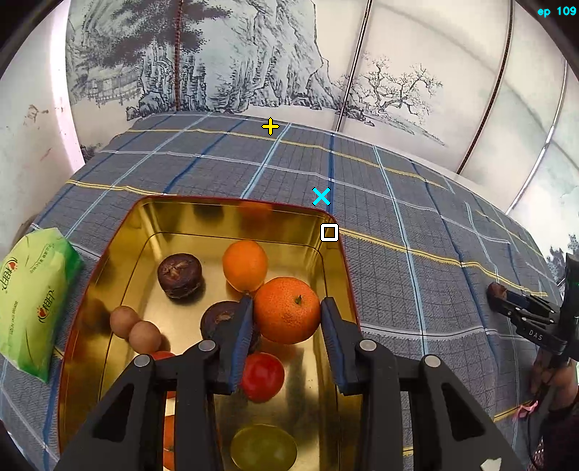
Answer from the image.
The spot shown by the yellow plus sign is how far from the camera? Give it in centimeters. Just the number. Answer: 43.7
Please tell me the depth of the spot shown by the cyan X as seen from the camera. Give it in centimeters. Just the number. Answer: 28.1
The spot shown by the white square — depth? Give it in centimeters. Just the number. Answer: 18.0
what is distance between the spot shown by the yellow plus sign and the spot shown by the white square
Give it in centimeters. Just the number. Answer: 36.5
